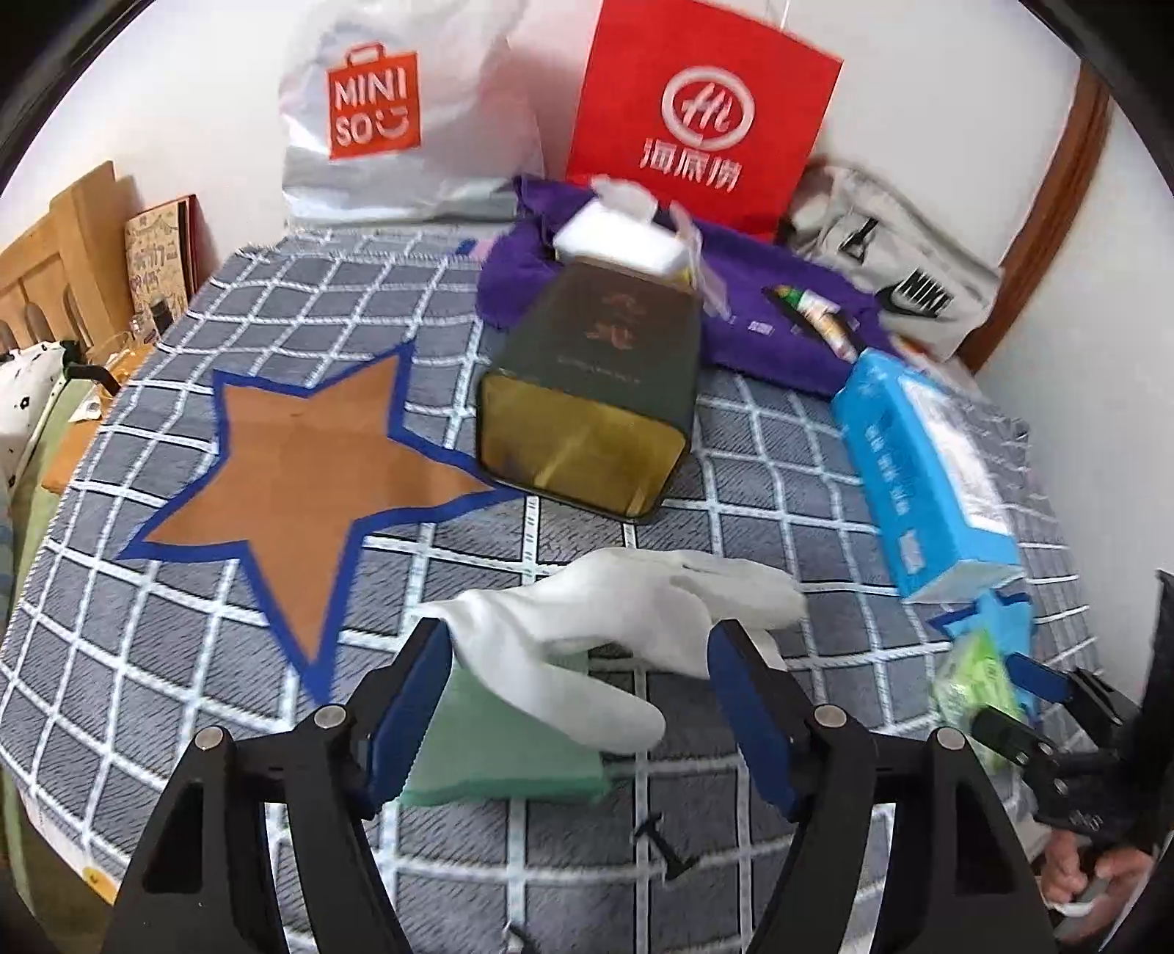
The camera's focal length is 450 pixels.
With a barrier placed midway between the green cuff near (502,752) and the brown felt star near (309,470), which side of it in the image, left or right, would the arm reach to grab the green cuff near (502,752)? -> right
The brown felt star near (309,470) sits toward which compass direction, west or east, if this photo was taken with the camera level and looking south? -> east
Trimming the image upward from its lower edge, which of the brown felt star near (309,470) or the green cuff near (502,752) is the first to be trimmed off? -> the green cuff
